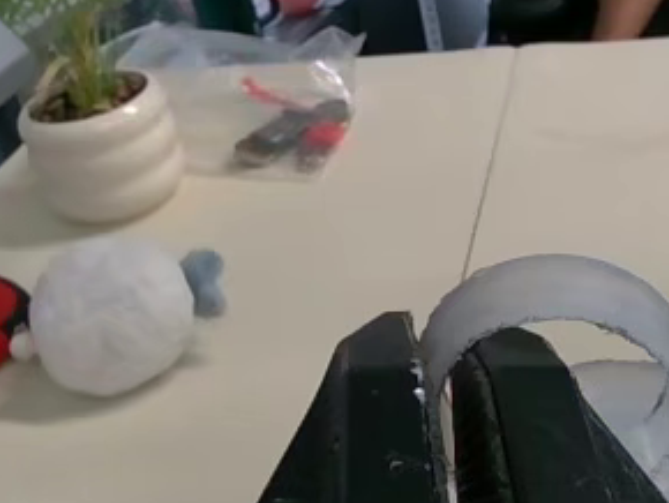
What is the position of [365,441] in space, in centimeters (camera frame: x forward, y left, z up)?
(7.2, -0.2, -1.5)

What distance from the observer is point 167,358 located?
0.430m

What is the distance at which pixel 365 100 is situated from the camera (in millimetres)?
680

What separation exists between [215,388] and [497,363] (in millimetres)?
365

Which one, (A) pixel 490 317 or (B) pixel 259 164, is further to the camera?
(B) pixel 259 164

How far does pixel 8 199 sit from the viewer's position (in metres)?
0.622

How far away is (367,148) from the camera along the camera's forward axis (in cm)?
61.6

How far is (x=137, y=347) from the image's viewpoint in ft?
1.375

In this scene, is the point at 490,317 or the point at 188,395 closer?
the point at 490,317

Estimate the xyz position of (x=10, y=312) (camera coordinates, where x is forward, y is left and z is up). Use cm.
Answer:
(48.0, 17.0, -3.2)

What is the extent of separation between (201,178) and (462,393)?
54.3 cm

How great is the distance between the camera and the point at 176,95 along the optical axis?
2.121 ft

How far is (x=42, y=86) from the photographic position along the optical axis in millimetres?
560

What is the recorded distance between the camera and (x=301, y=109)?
644 mm

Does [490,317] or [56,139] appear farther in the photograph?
[56,139]

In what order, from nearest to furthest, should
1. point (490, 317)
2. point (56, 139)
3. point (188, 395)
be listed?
point (490, 317) < point (188, 395) < point (56, 139)

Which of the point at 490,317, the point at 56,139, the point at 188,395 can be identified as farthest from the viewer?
the point at 56,139

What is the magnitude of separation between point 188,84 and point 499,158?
0.757 feet

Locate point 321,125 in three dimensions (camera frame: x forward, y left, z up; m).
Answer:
(0.631, 0.009, 0.086)

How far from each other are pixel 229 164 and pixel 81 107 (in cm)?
10.2

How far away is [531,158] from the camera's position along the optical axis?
57.4cm
